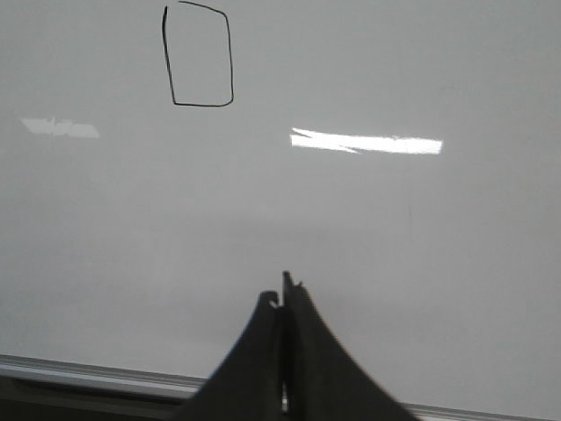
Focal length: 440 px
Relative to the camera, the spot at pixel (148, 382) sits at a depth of 15 in.
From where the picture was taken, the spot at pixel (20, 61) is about 15 in away.
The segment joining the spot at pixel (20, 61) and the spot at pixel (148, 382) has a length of 12 in.
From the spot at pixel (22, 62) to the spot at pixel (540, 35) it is 16 in.
